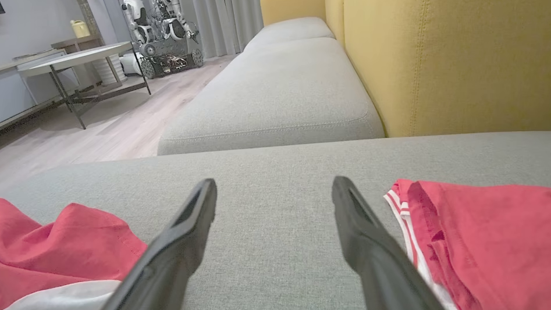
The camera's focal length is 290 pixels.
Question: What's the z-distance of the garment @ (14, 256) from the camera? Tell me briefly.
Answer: It's roughly 214 mm from the lens.

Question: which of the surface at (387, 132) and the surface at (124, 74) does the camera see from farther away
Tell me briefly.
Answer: My answer is the surface at (124, 74).

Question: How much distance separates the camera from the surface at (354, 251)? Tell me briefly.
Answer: Around 83 mm.

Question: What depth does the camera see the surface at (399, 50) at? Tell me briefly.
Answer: Roughly 555 mm from the viewpoint.

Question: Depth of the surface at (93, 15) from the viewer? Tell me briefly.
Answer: The depth is 3016 mm.

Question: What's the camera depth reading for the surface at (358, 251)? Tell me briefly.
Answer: About 81 mm from the camera.

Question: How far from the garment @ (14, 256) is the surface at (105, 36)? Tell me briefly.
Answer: Best guess: 4004 mm.

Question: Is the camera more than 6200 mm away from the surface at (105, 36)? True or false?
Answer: False.

